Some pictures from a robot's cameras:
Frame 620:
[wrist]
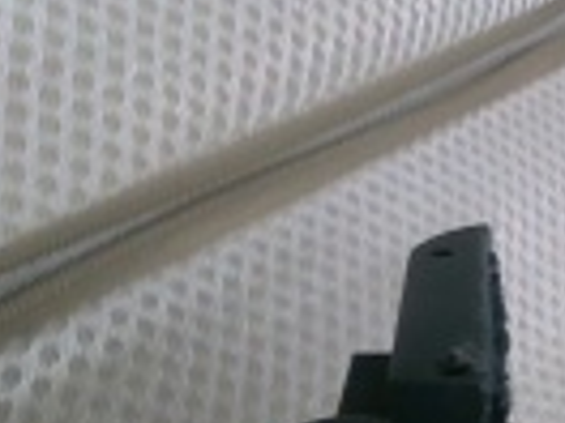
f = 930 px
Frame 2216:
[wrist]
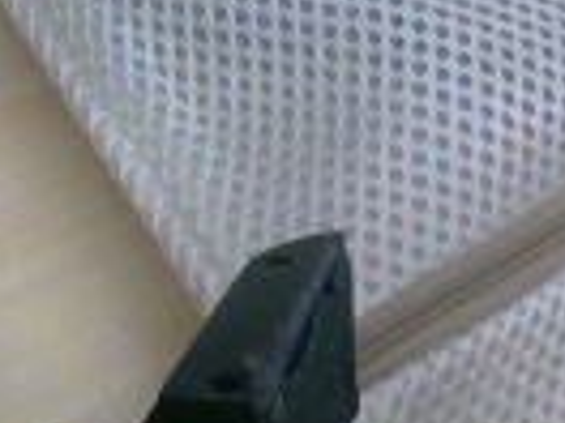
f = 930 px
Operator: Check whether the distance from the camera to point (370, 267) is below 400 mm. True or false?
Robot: true
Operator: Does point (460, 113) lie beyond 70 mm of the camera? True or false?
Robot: true
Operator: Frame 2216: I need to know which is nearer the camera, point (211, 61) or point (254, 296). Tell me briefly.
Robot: The nearer one is point (254, 296).
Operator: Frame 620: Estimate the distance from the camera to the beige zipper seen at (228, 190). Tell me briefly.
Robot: I'd say 157 mm.
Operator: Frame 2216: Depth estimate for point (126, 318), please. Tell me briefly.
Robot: It's 184 mm away.
